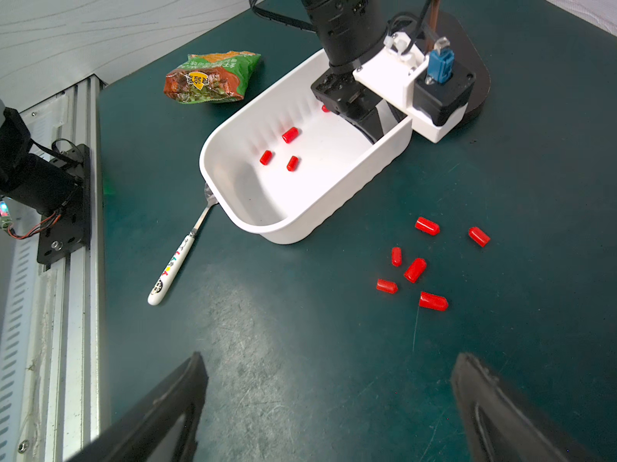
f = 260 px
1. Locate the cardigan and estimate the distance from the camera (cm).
I don't see a cardigan.
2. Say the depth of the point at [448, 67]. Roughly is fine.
The depth is 22 centimetres.
